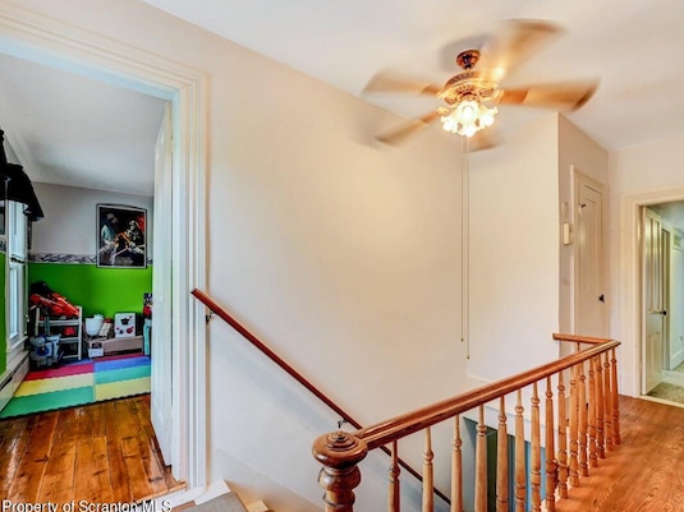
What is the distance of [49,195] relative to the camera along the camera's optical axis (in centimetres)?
551

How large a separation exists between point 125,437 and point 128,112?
8.57 ft

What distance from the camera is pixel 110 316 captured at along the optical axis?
5.85m

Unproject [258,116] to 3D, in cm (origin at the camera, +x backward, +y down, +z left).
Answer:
(-226, -87, 51)

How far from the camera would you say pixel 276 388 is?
2.24m

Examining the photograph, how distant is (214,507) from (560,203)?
10.3 feet

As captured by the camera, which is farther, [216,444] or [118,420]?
[118,420]

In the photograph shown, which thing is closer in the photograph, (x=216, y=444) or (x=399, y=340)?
(x=216, y=444)

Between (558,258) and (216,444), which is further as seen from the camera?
(558,258)

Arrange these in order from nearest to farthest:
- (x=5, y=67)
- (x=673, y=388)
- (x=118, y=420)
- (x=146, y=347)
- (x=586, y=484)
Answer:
(x=586, y=484), (x=5, y=67), (x=118, y=420), (x=673, y=388), (x=146, y=347)

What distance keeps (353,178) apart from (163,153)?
4.57 ft

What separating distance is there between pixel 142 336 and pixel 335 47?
17.5 feet

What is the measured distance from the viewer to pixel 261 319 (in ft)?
7.29

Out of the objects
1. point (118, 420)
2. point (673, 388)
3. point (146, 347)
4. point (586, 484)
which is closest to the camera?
point (586, 484)

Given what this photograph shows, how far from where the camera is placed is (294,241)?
2387mm

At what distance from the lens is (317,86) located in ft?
8.35

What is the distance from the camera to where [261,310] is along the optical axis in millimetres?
2224

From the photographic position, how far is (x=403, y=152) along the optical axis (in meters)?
3.05

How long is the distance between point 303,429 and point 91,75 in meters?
2.33

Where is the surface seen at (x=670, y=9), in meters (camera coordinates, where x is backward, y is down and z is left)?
(-1.74, -1.26, -1.68)

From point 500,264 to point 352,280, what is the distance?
1479mm

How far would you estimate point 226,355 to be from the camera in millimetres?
2068

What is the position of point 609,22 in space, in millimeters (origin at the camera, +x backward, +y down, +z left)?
(-1843, -1256, -1437)
